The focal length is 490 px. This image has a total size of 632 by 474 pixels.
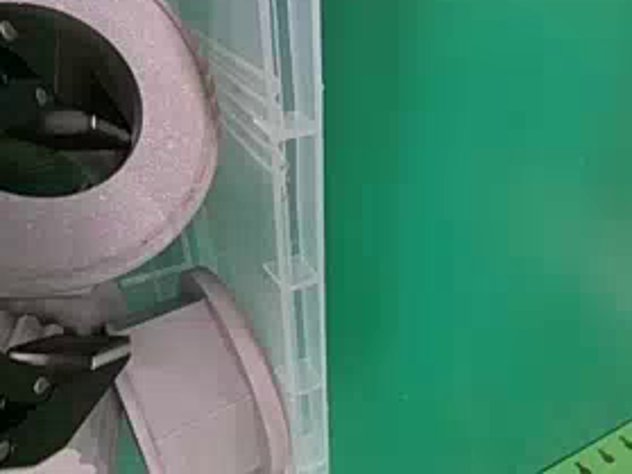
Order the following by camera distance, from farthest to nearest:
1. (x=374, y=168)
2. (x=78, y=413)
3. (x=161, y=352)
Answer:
(x=374, y=168) > (x=161, y=352) > (x=78, y=413)

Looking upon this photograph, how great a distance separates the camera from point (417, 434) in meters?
0.510

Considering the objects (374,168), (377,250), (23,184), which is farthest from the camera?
(377,250)

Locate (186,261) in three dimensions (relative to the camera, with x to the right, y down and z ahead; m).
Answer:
(-0.076, 0.015, 0.291)

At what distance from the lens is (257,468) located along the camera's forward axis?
0.682ft

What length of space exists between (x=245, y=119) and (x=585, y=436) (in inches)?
31.33

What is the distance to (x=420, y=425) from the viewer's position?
0.503 meters

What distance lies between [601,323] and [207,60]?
1.886 ft

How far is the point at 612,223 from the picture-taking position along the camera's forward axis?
479mm

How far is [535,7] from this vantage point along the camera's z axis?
0.323 metres

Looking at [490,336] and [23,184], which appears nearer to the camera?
[23,184]

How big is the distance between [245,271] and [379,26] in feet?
0.585

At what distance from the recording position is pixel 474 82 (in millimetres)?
330

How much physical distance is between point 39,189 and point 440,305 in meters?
0.317

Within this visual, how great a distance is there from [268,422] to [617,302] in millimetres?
526

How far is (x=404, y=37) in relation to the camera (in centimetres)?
29.3

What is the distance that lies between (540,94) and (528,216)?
0.109 meters

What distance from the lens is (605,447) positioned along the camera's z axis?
2.421 ft

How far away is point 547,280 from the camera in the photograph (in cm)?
47.6

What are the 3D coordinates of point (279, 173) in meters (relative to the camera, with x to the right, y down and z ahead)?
(-0.010, -0.017, 0.131)

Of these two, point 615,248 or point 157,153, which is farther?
point 615,248

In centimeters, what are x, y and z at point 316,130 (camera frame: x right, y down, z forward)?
(0.0, -2.7, 12.5)
